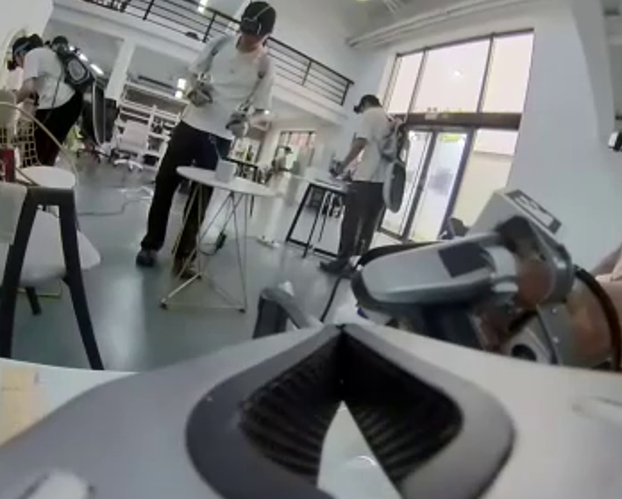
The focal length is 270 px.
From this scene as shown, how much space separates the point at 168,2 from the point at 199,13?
2.037 feet

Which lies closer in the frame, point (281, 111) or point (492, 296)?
point (492, 296)

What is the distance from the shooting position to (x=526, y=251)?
0.518 feet

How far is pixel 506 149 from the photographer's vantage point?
3.240 meters

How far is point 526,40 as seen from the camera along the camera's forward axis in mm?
2672

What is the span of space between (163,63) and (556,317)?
5973 mm

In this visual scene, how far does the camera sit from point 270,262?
91.03 inches

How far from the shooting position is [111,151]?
3.985 metres

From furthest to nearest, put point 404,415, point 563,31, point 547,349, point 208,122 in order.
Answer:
point 563,31
point 208,122
point 547,349
point 404,415

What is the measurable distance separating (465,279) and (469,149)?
4.654 metres

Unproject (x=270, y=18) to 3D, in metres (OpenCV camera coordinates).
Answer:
(-0.226, -1.122, 1.032)

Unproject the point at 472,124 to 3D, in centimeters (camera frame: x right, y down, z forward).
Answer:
(265.1, -199.1, 362.4)

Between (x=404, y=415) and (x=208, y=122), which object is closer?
(x=404, y=415)

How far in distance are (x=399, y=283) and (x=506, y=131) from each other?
15.041 feet

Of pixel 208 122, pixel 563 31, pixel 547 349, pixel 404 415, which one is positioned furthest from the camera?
pixel 563 31

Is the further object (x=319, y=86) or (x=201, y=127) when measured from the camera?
(x=319, y=86)

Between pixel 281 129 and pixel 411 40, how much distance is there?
361.5 centimetres

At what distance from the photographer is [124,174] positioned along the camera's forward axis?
139.06 inches

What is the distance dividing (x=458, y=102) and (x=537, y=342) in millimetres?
5112

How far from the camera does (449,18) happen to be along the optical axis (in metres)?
3.422

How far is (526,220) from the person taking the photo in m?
0.157

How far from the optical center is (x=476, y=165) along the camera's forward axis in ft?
12.064

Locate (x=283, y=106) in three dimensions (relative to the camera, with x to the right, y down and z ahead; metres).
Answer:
(-0.675, -3.201, 5.519)
